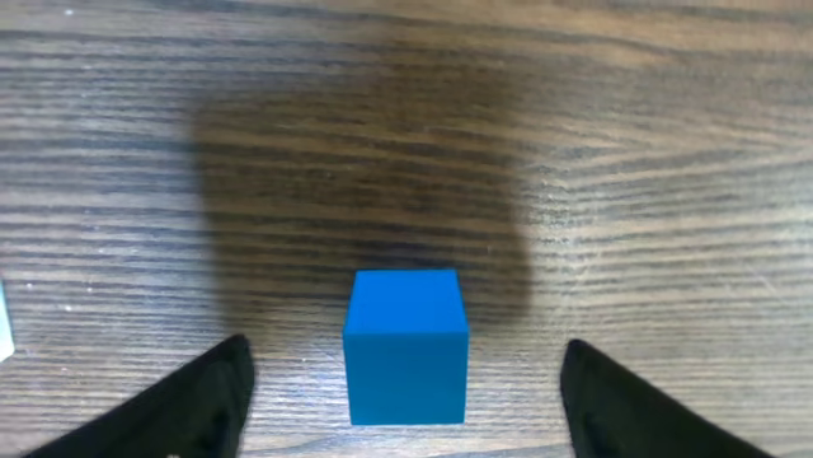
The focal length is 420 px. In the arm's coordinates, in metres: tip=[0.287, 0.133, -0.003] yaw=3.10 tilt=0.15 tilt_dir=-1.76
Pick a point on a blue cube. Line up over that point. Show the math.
Blue cube: pixel (404, 326)
Going straight down, the gripper lands at: (405, 361)
Offset right in the picture ≈ -0.001 m
Offset up in the picture ≈ 0.016 m
Picture right, in the arm's axes = (cos(yaw), sin(yaw)) = (cos(3.10), sin(3.10)) = (-0.999, 0.042)
Picture up, in the arm's axes = (-sin(yaw), cos(yaw)) = (-0.042, -0.999)
Move = offset right × picture right + offset up × picture up = -0.001 × (-0.999, 0.042) + 0.016 × (-0.042, -0.999) = (0.000, -0.016) m
Target = tip + move = (0.287, 0.133) + (0.000, -0.016) = (0.287, 0.117) m
Length of the move = √(0.000² + (-0.016)²) = 0.016 m
Lined up before the move (within 0.02 m)? 0.016 < 0.02, so yes
